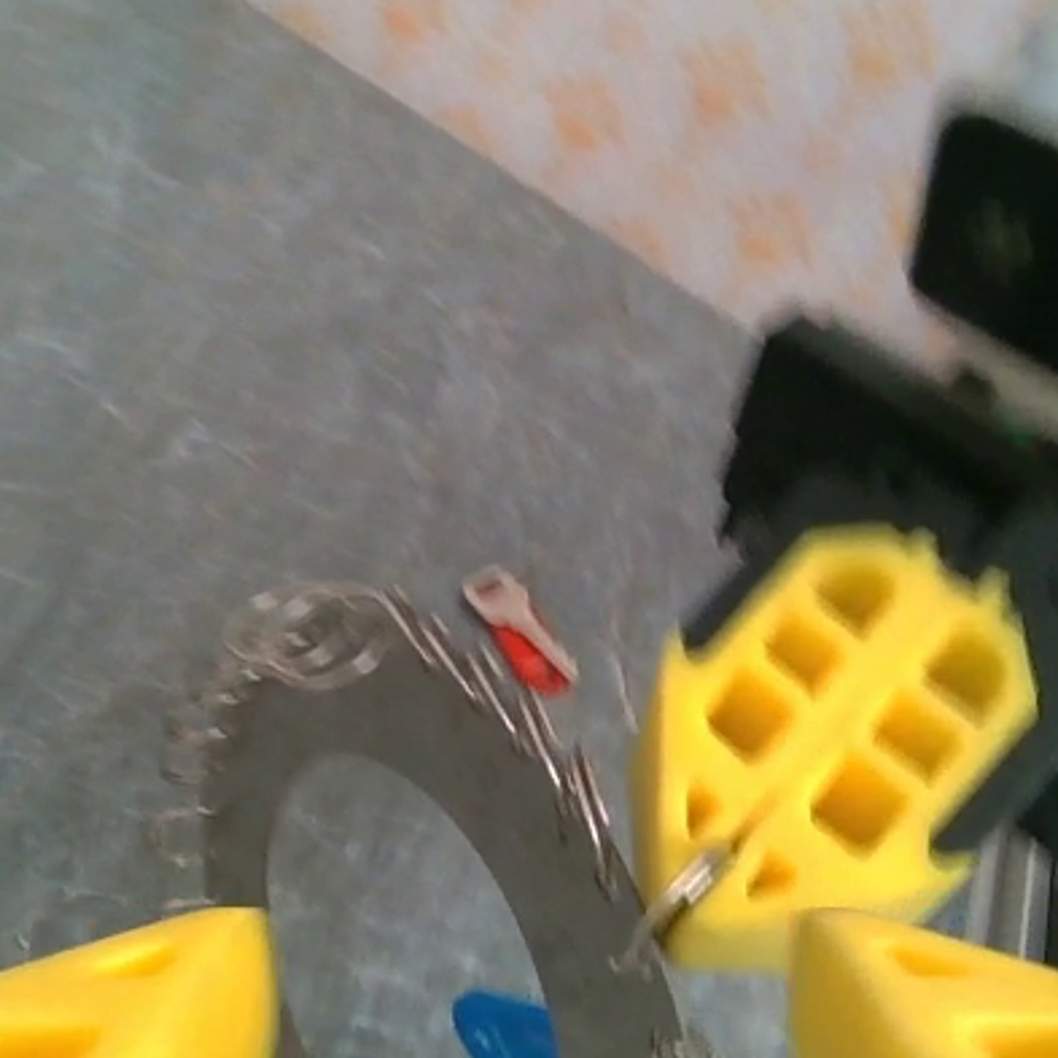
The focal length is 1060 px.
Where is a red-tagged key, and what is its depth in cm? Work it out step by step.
Pixel: (502, 601)
Endpoints: (479, 570), (561, 694)
Size in the image = √((561 − 479)² + (694 − 570)²) = 149 px
True size ≈ 5.6 cm
Depth = focal length × true size ÷ size in the image = 1060 × 5.6 ÷ 149 = 39.8 cm
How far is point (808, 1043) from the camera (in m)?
0.09
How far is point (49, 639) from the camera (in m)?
0.31
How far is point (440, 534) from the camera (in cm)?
40.8
